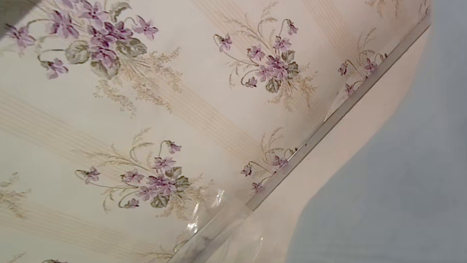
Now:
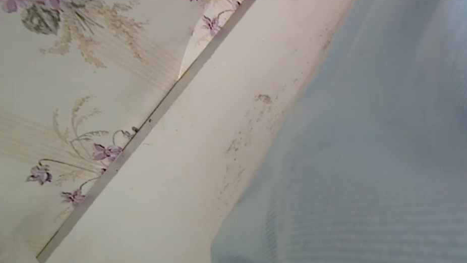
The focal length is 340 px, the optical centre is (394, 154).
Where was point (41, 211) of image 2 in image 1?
[241, 191]
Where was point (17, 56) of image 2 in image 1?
[259, 104]
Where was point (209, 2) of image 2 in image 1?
[350, 75]
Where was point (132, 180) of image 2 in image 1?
[296, 180]
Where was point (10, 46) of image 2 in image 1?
[258, 98]
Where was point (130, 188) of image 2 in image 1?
[294, 185]
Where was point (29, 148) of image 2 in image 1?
[247, 154]
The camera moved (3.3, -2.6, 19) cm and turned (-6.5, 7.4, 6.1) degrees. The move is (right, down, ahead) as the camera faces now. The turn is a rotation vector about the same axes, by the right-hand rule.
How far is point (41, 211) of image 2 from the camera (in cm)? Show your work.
Same point in image 1: (241, 191)
Lens distortion: small
Corrected for the turn = (241, 191) rotated by (6.5, -7.4, -6.1) degrees = (190, 173)
Parallax in x = 190 − 41 = 149 px
Pixels from centre = 190 − 394 = -204 px
Depth = (focal length × move right − pixels from centre × move ahead) / parallax = (340 × 3.3 − (-204) × 19) / 149 = (1122 − (-3876)) / 149 = 4998 / 149 = 33.5 cm
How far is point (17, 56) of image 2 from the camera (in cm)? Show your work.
Same point in image 1: (259, 104)
Lens distortion: small, but non-square pixels can throw off triangulation
Depth by eye ≈ 27.6 cm
